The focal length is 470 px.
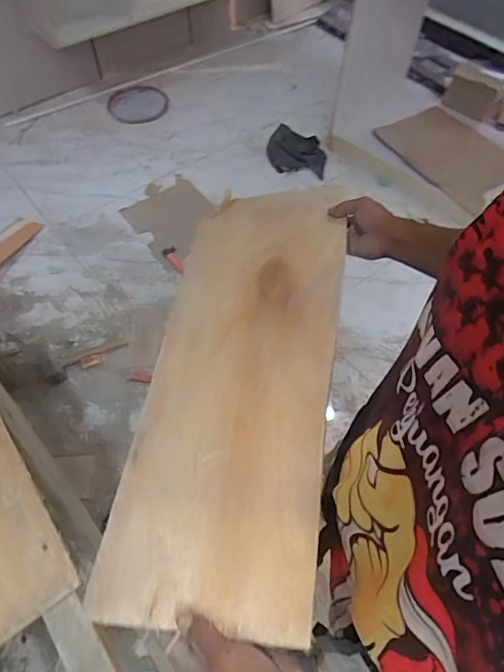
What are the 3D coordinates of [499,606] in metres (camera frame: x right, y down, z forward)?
(0.113, 0.124, 0.217)

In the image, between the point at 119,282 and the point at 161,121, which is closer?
the point at 119,282

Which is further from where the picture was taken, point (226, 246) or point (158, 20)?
point (158, 20)

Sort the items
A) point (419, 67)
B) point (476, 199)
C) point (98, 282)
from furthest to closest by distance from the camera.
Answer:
point (419, 67) → point (476, 199) → point (98, 282)

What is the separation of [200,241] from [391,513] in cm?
51.3

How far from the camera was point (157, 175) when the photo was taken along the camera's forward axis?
1.970 metres

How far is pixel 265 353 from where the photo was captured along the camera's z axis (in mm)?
602

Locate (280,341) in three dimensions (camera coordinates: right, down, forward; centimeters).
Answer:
(3.6, 0.7, 61.0)

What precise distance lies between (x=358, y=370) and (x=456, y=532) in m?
1.273

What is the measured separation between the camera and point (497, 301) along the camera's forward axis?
10.31 inches

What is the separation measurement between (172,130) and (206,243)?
1579 millimetres

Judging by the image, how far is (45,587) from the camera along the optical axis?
0.512m

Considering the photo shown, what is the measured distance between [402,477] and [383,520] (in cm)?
4.6

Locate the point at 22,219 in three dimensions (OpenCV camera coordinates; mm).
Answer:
(-893, -453, 1835)

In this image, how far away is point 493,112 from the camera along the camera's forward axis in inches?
84.25

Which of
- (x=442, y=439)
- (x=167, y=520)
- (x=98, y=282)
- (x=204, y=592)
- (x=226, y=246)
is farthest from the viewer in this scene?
(x=98, y=282)

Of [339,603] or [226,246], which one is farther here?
[226,246]

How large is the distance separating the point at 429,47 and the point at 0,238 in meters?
2.119

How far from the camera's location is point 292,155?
6.590 ft

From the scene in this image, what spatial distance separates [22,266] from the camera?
66.66 inches

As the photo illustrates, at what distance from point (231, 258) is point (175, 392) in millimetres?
221

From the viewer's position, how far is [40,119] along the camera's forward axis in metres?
2.021

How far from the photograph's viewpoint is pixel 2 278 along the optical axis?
1.659 metres
